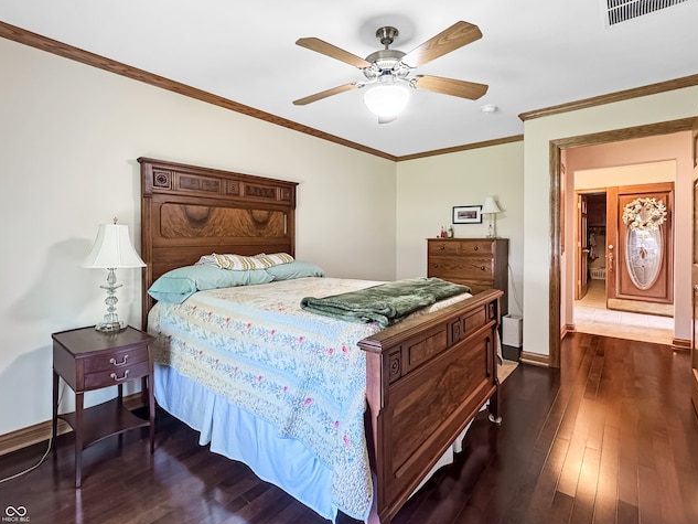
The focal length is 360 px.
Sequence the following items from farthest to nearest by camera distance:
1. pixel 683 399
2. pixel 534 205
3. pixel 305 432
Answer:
1. pixel 534 205
2. pixel 683 399
3. pixel 305 432

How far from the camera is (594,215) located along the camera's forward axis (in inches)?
377

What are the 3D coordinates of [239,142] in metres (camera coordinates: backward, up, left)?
(-3.43, 1.13, 1.04)

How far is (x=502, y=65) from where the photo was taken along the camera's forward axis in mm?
2662

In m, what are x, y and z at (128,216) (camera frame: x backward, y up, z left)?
(-2.69, 0.34, 1.65)

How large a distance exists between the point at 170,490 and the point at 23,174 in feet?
6.75

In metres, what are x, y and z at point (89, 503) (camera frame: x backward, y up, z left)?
(-1.74, -1.17, 1.25)

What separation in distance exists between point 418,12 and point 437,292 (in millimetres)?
1604

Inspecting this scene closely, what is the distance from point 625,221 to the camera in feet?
21.2

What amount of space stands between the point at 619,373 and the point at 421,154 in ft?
11.7

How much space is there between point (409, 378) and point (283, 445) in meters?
0.71

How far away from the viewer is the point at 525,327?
3799 millimetres

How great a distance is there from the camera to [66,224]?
2388mm

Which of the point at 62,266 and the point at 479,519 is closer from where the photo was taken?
the point at 479,519

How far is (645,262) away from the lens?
6.42 metres

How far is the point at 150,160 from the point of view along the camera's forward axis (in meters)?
2.69

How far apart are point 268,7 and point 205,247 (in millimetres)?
1871

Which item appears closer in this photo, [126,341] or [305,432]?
[305,432]

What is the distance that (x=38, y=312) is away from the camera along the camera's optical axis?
7.52 feet

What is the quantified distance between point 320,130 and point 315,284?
2148 mm

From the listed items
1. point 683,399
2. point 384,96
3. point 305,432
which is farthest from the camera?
point 683,399

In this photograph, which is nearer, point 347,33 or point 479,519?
point 479,519

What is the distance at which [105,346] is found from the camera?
79.9 inches
